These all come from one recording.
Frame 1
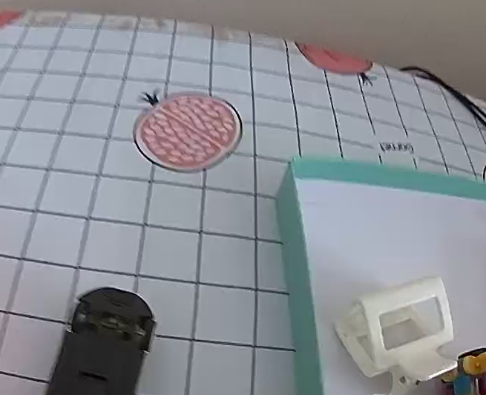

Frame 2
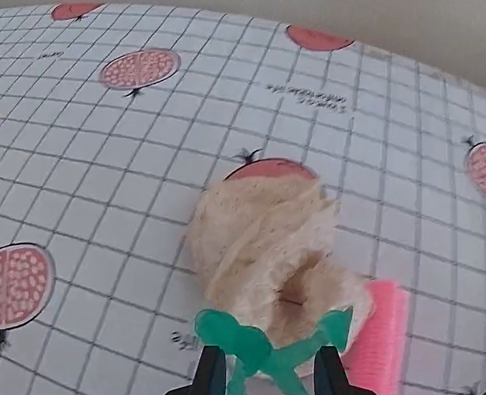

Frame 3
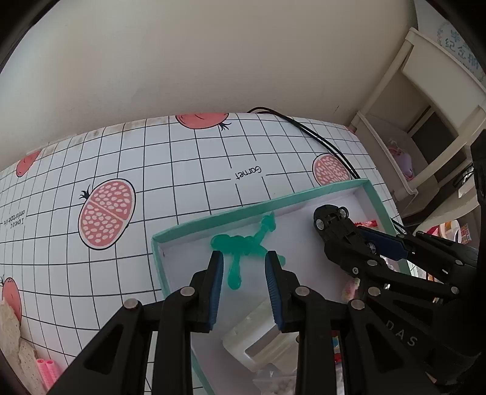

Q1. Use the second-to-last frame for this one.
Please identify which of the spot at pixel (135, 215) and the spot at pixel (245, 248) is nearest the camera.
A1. the spot at pixel (245, 248)

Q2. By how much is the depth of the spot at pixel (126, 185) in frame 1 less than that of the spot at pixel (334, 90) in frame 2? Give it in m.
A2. 0.075 m

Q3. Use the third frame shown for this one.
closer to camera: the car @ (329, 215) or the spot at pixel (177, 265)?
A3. the spot at pixel (177, 265)

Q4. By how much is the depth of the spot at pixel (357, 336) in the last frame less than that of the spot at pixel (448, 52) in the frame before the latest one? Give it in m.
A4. 0.356 m

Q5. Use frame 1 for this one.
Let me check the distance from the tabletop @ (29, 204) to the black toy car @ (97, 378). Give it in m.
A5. ~0.110 m

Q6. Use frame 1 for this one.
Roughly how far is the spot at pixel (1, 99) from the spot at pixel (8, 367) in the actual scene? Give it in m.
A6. ~0.180 m

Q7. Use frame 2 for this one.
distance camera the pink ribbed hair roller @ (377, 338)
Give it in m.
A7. ~0.174 m

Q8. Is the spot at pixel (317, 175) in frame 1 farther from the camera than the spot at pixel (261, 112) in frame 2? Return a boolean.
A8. false

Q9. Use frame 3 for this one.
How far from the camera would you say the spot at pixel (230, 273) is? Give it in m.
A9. ~0.136 m

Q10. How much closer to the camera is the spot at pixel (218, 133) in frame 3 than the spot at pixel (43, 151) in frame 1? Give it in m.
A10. 0.044 m

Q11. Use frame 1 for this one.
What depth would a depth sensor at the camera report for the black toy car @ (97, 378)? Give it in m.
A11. ~0.156 m

